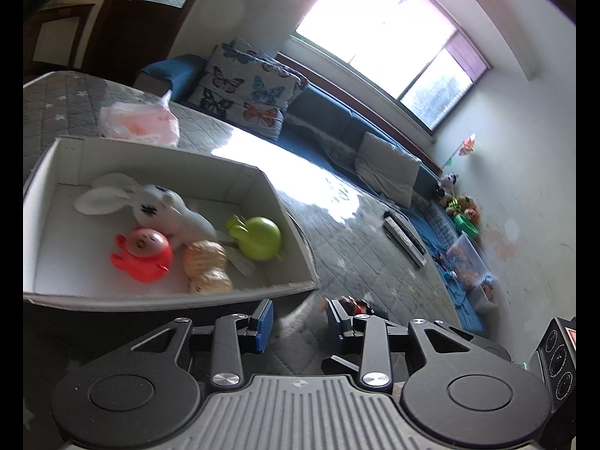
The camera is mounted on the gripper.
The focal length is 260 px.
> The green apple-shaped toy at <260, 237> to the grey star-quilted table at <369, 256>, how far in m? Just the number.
0.283
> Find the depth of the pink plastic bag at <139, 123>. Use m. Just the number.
0.277
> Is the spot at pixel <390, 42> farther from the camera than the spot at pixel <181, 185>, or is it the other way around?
spot at pixel <390, 42>
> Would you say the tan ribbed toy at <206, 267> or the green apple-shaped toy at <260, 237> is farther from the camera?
green apple-shaped toy
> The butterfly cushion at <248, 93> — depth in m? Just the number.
1.328
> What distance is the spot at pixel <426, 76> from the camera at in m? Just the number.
2.243
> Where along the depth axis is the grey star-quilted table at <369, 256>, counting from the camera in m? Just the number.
0.489
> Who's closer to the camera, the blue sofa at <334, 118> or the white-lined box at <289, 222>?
white-lined box
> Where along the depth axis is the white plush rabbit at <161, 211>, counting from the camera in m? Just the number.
0.223
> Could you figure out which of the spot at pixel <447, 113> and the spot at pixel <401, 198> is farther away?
spot at pixel <447, 113>
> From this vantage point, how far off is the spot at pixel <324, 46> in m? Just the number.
2.016
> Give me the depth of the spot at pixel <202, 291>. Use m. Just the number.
0.210
